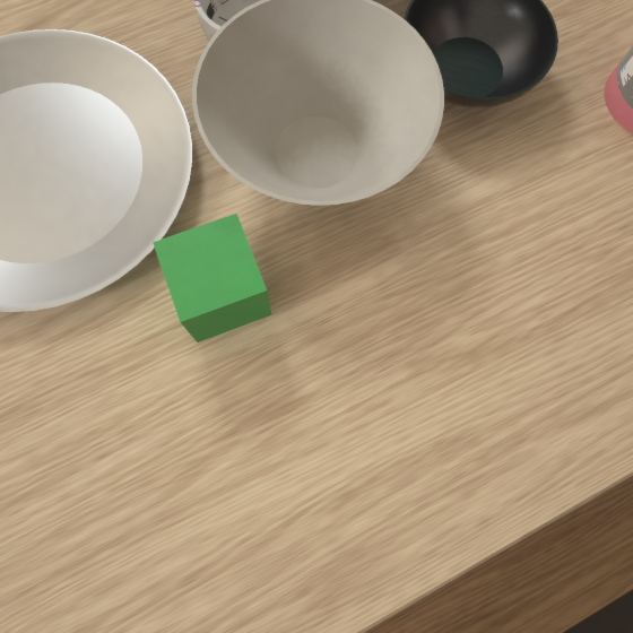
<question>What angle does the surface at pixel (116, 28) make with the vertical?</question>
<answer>90°</answer>
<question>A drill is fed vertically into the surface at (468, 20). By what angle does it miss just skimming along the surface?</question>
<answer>49°</answer>
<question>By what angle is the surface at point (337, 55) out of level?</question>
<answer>55°</answer>
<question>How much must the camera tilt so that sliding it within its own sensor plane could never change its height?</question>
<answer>16°</answer>
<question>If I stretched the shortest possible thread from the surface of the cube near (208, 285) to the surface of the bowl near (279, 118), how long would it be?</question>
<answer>1.5 centimetres</answer>
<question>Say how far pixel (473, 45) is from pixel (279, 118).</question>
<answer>13.5 centimetres</answer>
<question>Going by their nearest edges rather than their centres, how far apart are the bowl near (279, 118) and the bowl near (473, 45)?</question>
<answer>1.6 centimetres</answer>
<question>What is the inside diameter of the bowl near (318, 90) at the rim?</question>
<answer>12.1 centimetres</answer>
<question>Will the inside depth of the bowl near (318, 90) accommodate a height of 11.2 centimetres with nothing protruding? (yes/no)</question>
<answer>no</answer>
